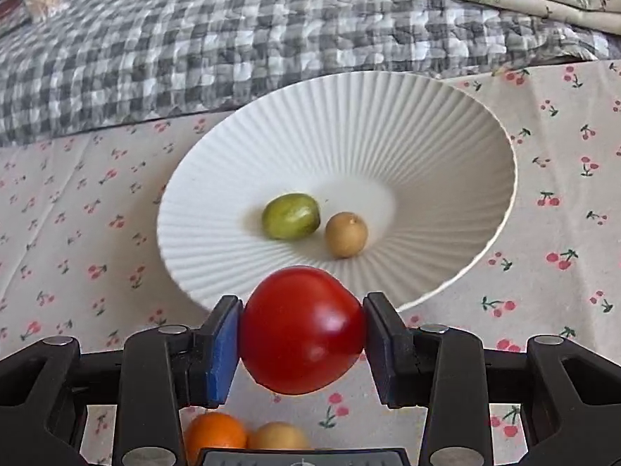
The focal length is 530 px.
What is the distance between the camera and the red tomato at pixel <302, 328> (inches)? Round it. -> approximately 5 inches
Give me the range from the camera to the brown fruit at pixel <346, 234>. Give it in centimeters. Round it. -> approximately 29 centimeters
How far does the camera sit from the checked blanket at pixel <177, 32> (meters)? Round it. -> approximately 0.48 meters
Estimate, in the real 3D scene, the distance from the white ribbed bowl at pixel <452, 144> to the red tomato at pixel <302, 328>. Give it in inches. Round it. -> approximately 9 inches
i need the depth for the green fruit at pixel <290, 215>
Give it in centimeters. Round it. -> approximately 31 centimeters
